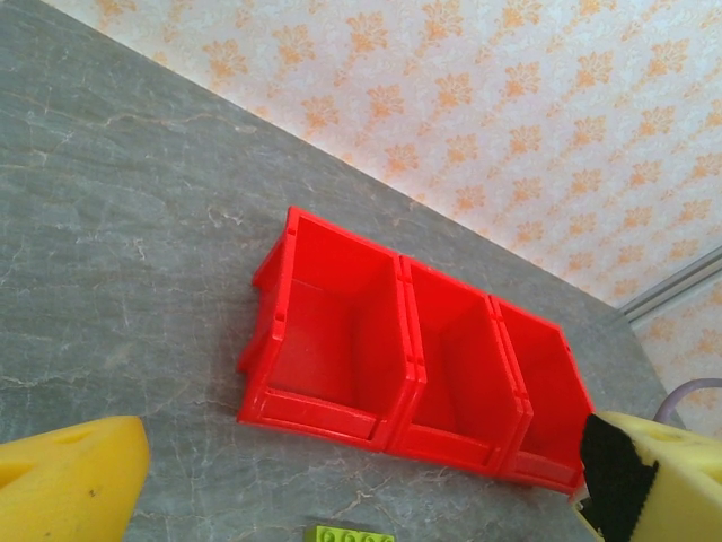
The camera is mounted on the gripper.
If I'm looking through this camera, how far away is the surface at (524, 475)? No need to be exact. About 407mm
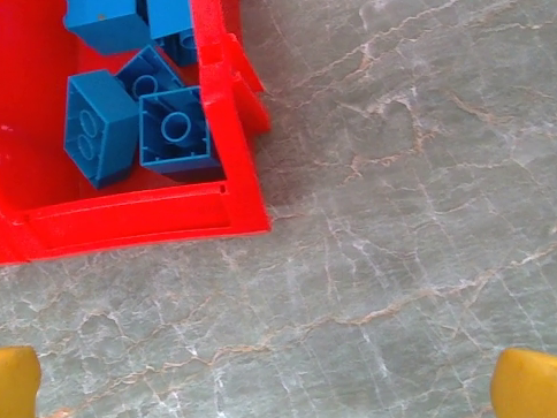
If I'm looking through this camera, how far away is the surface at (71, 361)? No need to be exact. About 233mm
